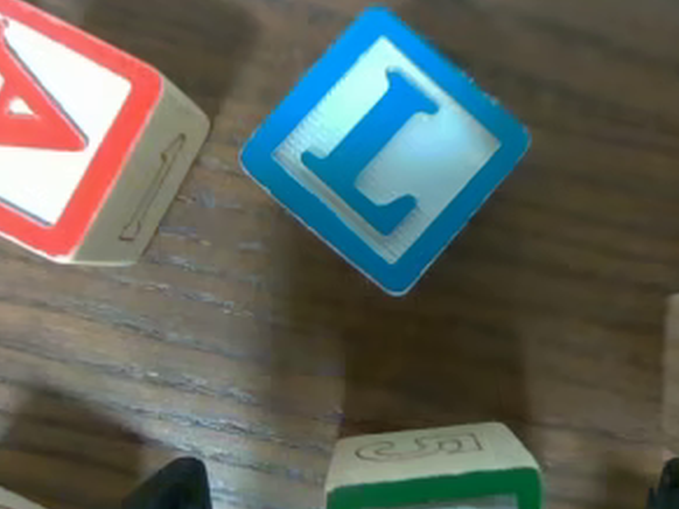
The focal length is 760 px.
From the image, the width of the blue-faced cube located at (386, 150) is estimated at 1 in.
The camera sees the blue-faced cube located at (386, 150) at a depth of 4 in.
